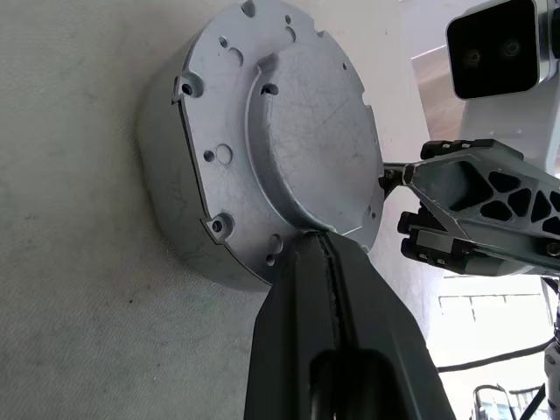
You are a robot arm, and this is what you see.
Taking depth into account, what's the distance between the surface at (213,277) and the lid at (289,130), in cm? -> about 5.1 centimeters
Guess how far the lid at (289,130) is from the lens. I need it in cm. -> about 9.6 centimeters
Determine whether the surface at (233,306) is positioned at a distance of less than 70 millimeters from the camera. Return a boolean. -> false
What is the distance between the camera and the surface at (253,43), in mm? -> about 96 millimeters
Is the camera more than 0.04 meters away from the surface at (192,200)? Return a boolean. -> true
